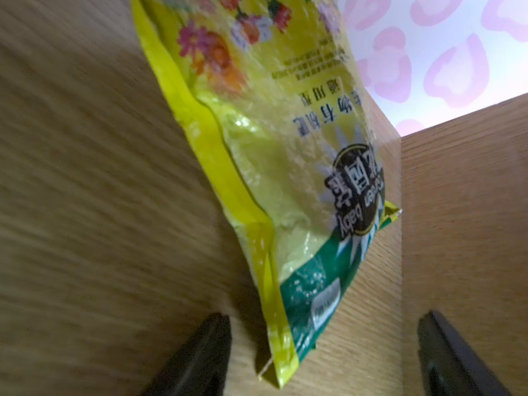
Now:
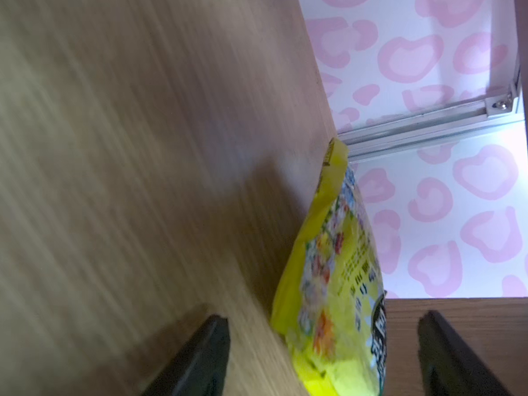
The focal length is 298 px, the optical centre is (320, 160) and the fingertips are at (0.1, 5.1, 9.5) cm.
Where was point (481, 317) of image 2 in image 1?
[516, 120]
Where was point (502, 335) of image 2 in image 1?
out of view
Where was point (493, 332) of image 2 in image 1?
out of view
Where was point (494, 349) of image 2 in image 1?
out of view
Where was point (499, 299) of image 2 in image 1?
out of view
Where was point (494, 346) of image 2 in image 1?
out of view
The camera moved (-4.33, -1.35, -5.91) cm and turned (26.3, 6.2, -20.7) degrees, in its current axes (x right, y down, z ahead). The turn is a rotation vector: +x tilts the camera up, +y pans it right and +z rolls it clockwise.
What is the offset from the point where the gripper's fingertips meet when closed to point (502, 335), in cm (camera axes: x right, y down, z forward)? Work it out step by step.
Same point in image 1: out of view, so can't triangulate
Depth ≈ 24.8 cm
Right of the camera ≈ 15.2 cm
Down from the camera ≈ 13.5 cm
Offset = (right, down, depth) - fingertips = (15.2, 13.5, 24.8) - (0.1, 5.1, 9.5) = (15.1, 8.4, 15.3) cm
Is that point where the fingertips would close? no
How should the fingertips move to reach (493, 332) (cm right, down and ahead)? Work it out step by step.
Same point in image 1: out of view, so can't triangulate
Depth ≈ 25.2 cm
Right of the camera ≈ 14.6 cm
Down from the camera ≈ 13.5 cm
Offset = (right, down, depth) - fingertips = (14.6, 13.5, 25.2) - (0.1, 5.1, 9.5) = (14.5, 8.4, 15.7) cm
Is that point where the fingertips would close? no
